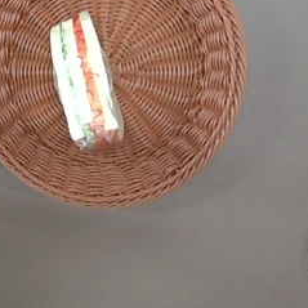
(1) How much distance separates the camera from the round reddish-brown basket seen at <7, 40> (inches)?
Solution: 21.2 inches, roughly.
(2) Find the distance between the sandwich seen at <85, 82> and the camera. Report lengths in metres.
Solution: Roughly 0.479 metres from the viewpoint.
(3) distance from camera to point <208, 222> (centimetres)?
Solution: Roughly 62.8 centimetres.
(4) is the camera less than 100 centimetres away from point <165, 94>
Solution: yes
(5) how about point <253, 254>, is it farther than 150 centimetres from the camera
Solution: no
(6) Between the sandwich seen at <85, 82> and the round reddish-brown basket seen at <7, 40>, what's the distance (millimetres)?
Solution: About 127 millimetres apart.
